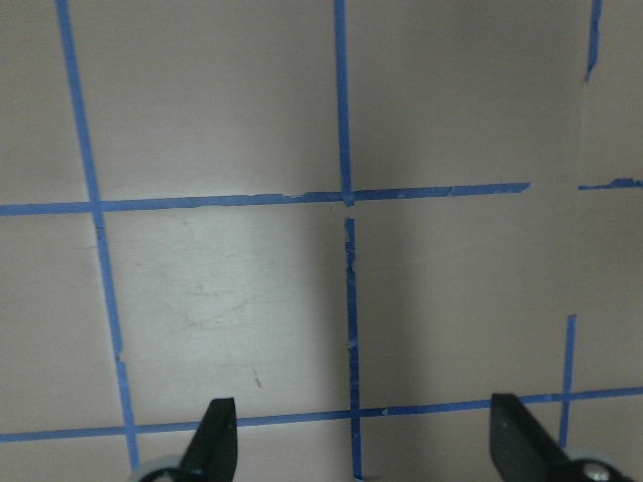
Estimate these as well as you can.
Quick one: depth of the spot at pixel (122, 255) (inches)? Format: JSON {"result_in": 17.9}
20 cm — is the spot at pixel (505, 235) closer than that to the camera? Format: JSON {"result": false}
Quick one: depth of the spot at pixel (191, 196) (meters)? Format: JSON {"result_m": 0.447}
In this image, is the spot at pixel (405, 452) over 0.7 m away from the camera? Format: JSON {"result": false}
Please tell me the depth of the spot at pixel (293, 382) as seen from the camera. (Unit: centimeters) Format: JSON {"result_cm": 49.7}
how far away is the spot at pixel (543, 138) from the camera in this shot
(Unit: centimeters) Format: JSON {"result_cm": 46.2}
